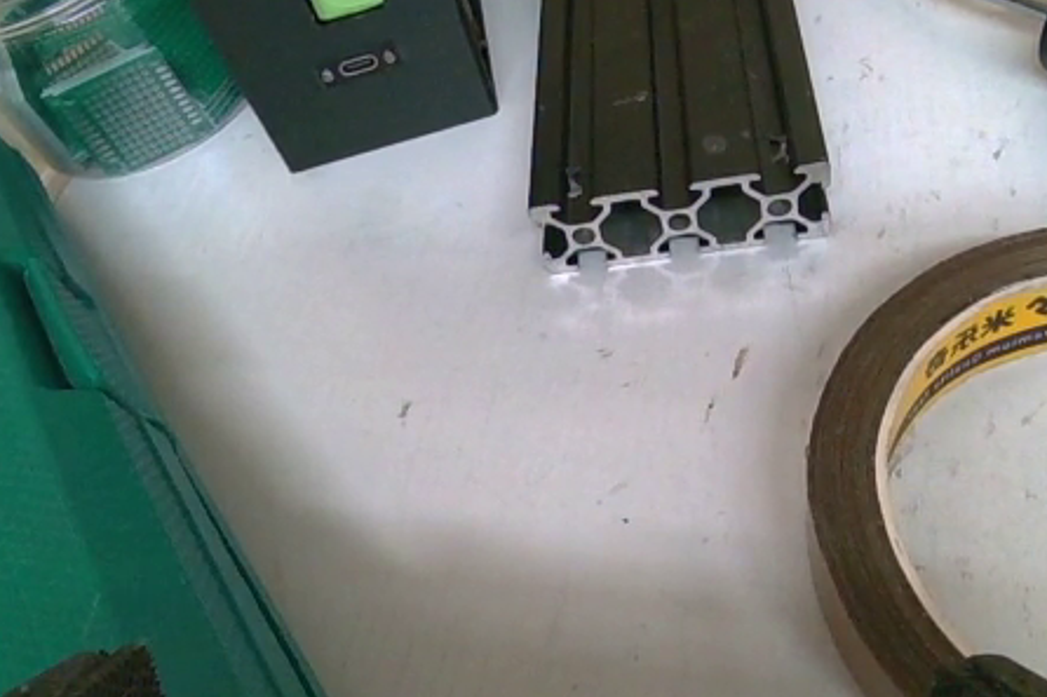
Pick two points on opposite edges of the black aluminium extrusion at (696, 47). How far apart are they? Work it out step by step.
Actual size ~ 6.0 cm
Endpoints: (537, 71), (799, 32)
Size in pixels = sqrt((799 - 537)**2 + (71 - 32)**2) = 265 px
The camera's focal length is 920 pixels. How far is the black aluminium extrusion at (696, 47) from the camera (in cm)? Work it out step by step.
Depth = focal length * actual size / size in pixels = 920 * 6.0 / 265 = 20.8 cm
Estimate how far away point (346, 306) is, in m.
0.214
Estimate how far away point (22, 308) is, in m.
0.175
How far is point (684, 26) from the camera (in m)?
0.212
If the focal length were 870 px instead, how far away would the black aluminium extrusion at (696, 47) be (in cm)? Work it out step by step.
Depth = focal length * actual size / size in pixels = 870 * 6.0 / 265 = 19.7 cm
